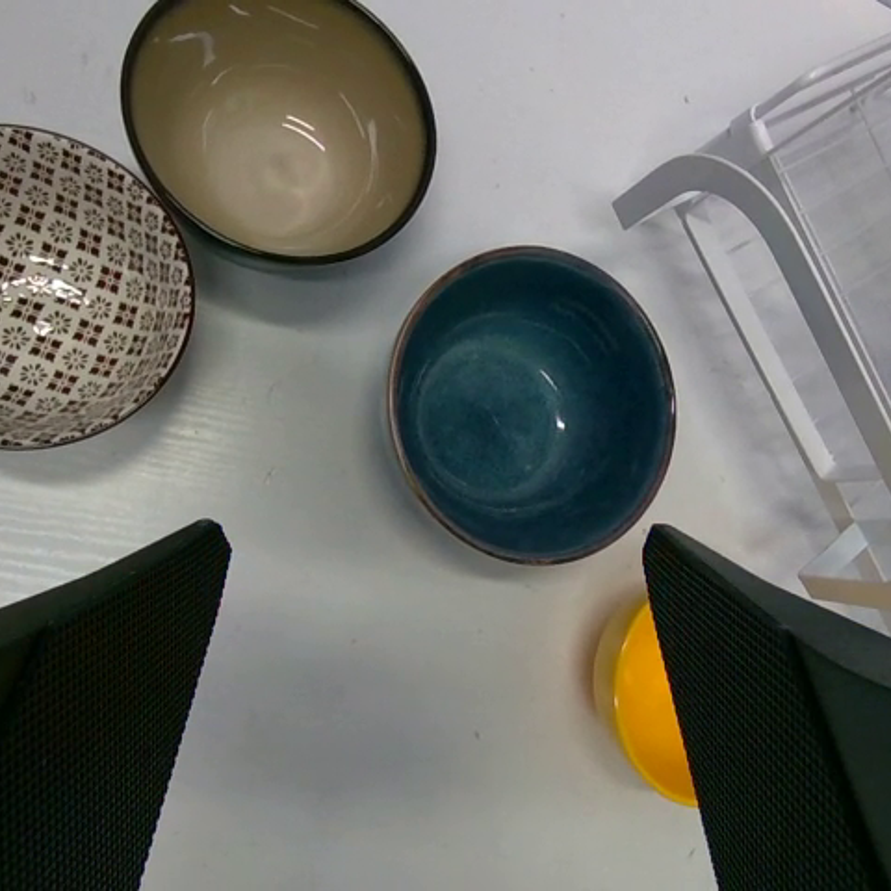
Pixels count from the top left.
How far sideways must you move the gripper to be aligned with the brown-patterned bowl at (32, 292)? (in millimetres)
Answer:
173 mm left
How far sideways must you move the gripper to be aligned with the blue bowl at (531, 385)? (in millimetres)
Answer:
40 mm right
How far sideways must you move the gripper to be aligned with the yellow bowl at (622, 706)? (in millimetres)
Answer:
86 mm right
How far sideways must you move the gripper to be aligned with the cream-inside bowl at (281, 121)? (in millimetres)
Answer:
81 mm left
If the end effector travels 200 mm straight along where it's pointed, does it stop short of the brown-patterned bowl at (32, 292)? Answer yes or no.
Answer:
no
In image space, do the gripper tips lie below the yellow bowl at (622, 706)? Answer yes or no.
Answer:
no
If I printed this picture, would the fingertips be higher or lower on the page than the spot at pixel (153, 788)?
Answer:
higher
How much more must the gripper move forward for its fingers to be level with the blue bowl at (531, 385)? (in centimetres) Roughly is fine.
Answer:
19 cm
